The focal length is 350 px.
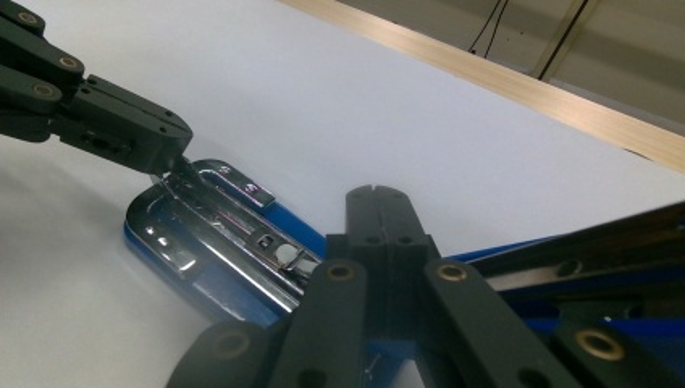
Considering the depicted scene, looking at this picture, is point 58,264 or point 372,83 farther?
point 372,83

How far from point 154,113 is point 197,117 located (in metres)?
0.091

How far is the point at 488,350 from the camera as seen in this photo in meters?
0.048

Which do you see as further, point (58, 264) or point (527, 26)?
point (527, 26)

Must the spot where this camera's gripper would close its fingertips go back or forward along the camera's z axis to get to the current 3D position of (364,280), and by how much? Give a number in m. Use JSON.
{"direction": "back", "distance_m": 0.048}

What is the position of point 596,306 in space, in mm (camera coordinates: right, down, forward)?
(49, 22, 67)

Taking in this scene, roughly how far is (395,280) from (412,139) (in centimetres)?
16.7

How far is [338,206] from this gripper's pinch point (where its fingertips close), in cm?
7.4

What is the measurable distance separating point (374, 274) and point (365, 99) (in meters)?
0.199

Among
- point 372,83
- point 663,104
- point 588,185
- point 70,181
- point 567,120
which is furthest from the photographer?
point 663,104

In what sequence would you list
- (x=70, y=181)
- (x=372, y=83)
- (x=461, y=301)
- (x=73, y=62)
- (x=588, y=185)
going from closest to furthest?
(x=461, y=301), (x=73, y=62), (x=70, y=181), (x=588, y=185), (x=372, y=83)

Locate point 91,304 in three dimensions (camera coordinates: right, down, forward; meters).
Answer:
(-0.099, 0.044, 0.138)

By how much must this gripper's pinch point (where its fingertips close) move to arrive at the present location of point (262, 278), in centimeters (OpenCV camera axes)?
(-3.9, 2.6, 2.1)

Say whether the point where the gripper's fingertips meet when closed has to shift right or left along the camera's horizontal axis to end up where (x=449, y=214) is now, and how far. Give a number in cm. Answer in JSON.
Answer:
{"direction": "right", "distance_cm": 5.0}

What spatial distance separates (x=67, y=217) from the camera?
0.163 metres

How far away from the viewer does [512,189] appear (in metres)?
0.209

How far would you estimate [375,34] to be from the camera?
0.372 meters

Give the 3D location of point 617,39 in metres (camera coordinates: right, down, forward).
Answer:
(0.861, -0.480, 1.088)

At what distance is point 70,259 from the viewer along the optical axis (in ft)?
0.489

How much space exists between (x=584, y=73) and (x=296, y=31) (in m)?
1.256

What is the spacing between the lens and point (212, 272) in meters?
0.138

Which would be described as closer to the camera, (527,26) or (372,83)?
(372,83)

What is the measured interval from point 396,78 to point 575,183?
0.147 meters

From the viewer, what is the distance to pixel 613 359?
4.8 centimetres

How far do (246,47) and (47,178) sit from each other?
0.171 metres

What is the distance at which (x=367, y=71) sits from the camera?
0.919ft

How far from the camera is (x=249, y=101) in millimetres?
238
